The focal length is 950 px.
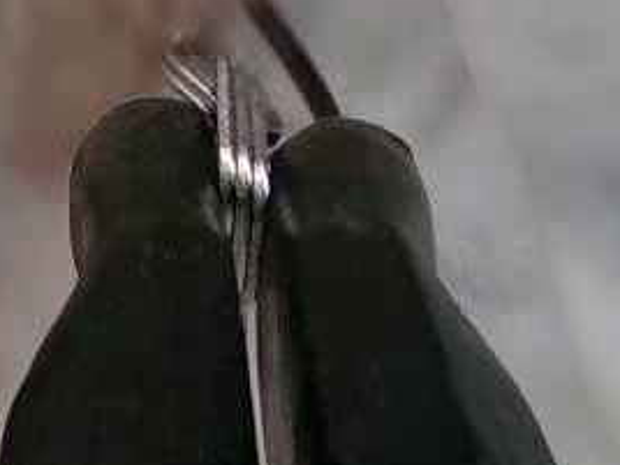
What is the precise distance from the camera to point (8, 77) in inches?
18.50

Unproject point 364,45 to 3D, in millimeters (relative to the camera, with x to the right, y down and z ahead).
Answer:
(46, -165, 829)

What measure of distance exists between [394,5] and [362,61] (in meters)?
0.062

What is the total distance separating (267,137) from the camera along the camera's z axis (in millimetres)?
97

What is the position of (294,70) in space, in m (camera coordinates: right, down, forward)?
(-0.013, -0.121, 0.696)

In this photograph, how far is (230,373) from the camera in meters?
0.063

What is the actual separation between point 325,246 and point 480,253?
695mm

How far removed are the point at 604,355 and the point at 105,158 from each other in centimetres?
67.8

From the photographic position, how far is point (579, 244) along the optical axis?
2.469 feet

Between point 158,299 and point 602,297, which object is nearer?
point 158,299

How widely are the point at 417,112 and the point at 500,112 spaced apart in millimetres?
67

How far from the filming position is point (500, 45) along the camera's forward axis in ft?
2.690

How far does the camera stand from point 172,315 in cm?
6.5

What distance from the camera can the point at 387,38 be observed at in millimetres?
830

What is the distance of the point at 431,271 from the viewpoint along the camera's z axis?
0.259 feet

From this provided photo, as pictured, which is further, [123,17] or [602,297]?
[602,297]
